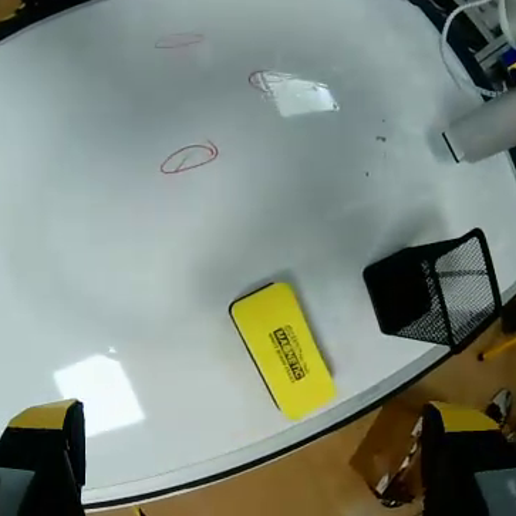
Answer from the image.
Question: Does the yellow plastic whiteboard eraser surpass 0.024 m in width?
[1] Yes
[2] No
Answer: 1

